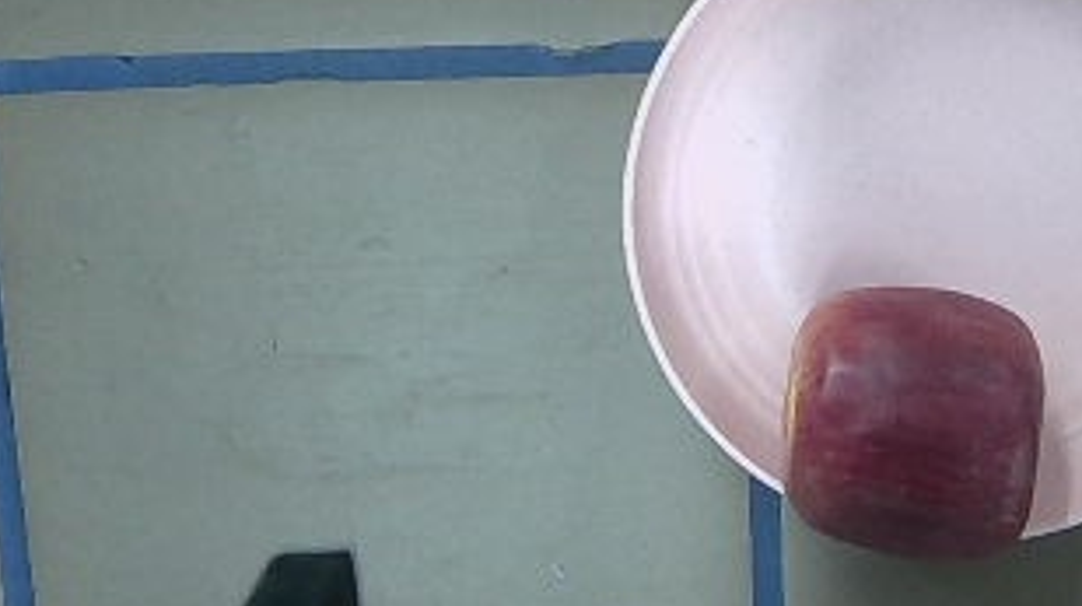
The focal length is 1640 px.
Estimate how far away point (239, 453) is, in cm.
51.0
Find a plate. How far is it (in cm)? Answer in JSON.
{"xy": [985, 113], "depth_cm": 48.1}
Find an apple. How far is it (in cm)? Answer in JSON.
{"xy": [915, 422], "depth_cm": 42.9}
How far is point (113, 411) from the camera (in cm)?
50.8
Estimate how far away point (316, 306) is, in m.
0.501
